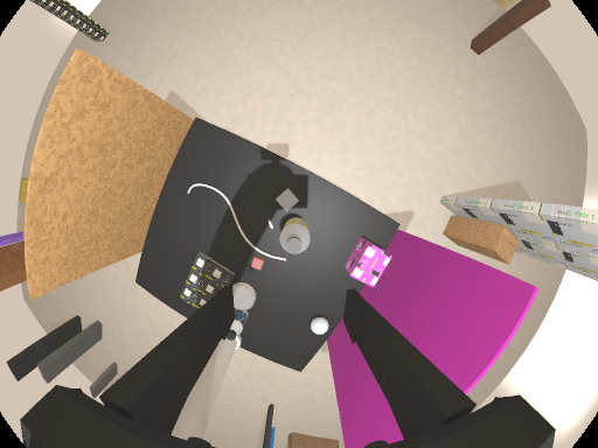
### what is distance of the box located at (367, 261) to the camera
54.7 cm

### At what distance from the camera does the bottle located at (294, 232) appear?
45.4 cm

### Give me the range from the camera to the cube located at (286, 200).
57.0 cm

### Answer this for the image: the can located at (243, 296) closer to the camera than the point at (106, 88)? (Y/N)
N

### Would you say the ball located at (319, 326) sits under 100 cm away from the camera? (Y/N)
Y

